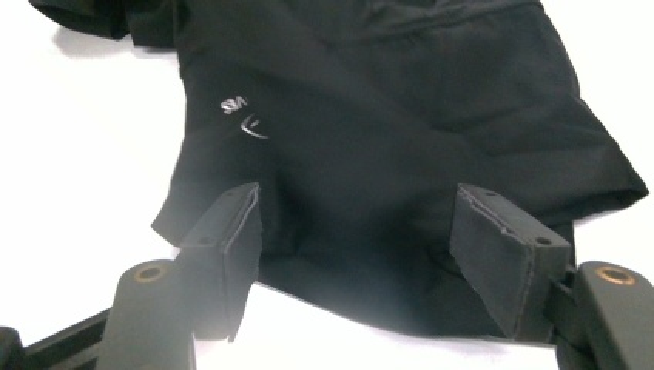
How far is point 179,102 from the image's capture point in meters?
0.200

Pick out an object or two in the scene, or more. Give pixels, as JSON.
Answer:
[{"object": "small white logo", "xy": [241, 116]}, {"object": "hem", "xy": [374, 318]}]

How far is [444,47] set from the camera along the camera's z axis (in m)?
0.174

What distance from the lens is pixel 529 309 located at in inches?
2.59

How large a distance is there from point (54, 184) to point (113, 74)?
0.281ft

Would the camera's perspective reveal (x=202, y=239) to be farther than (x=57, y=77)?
No

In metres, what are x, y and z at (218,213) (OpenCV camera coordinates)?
(-0.026, 0.007, 0.081)

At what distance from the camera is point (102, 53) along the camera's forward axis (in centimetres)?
22.9

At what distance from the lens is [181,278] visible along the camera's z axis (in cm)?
6.5

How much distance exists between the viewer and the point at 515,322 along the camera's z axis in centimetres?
6.7

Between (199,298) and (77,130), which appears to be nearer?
(199,298)

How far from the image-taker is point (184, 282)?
66 millimetres

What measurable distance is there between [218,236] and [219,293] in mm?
12

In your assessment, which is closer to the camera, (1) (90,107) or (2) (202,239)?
(2) (202,239)

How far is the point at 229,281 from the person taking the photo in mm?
69

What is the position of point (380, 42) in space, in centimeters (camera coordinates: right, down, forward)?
(2.9, -7.7, 17.8)

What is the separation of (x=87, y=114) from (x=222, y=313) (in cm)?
18.8

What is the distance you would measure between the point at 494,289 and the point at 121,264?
0.141 metres
